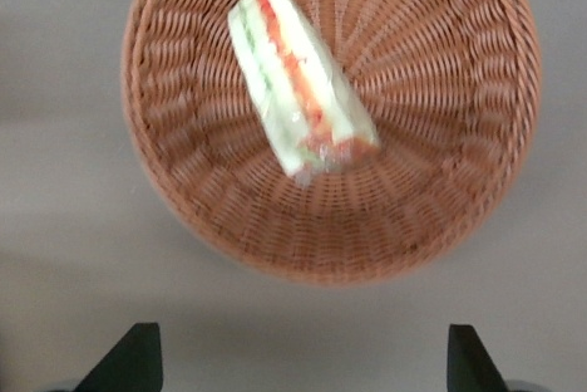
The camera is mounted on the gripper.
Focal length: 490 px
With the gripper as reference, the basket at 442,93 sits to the right.
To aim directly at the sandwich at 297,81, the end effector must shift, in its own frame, up.
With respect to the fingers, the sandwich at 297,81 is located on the left.
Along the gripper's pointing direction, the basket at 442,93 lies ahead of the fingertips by 23.0 cm.
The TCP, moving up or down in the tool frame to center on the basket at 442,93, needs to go 7.8 cm up.
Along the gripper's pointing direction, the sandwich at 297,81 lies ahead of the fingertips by 14.1 cm.
